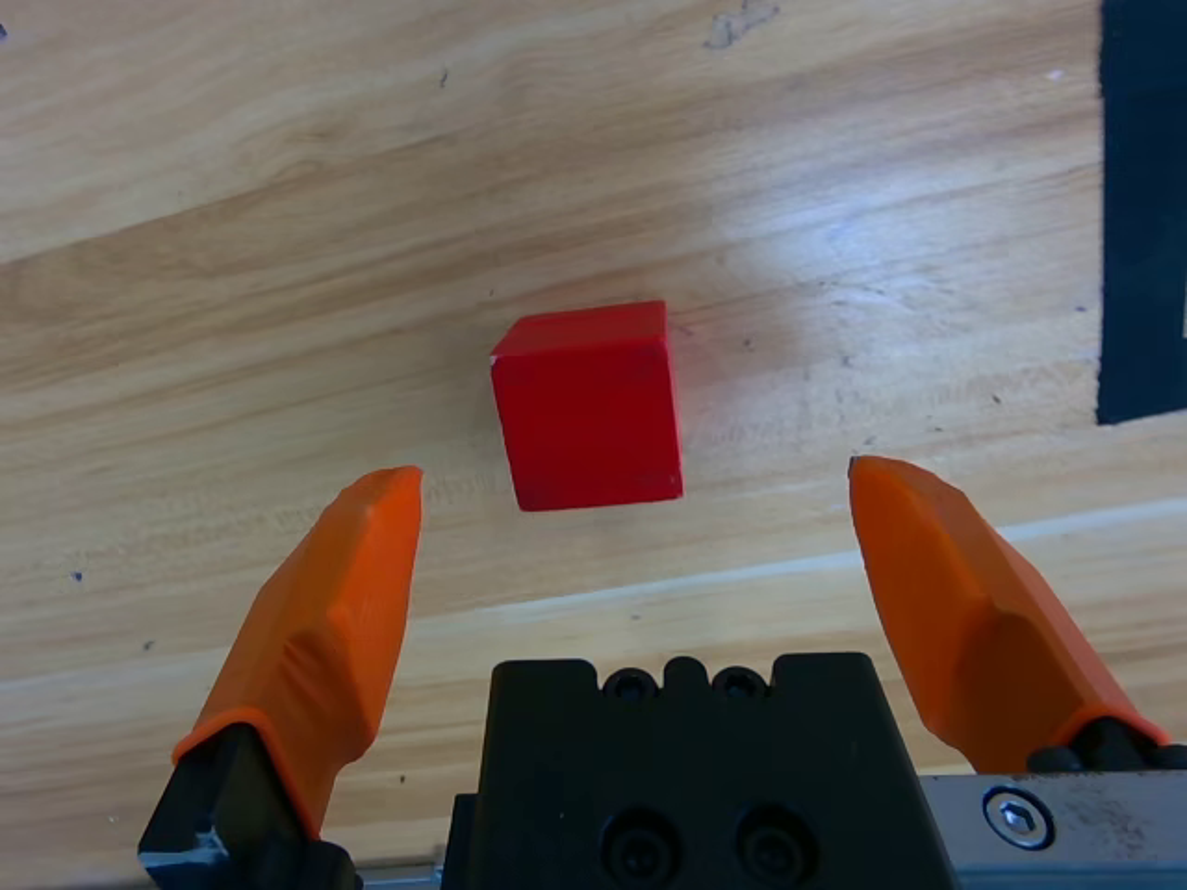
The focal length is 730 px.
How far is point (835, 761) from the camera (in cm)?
6.9
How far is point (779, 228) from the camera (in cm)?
18.4
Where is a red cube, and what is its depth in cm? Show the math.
Location: (585, 405)
Opposite edges: (501, 419), (676, 398)
Apparent size = sqrt((676 - 501)^2 + (419 - 398)^2) = 176 px
True size: about 4.0 cm
Depth = focal length * true size / apparent size = 730 * 4.0 / 176 = 16.6 cm
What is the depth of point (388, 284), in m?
0.20
